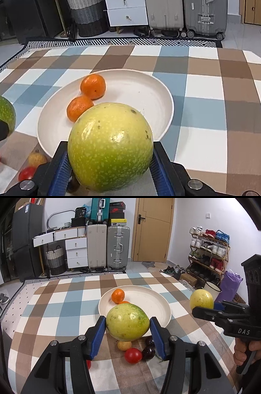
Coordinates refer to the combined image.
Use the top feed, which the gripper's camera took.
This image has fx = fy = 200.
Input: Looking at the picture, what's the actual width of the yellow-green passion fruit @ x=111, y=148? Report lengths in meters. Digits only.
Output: 0.045
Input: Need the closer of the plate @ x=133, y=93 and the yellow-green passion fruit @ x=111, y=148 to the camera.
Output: yellow-green passion fruit
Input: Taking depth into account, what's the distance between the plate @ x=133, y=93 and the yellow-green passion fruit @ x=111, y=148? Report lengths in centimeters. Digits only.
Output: 23.9
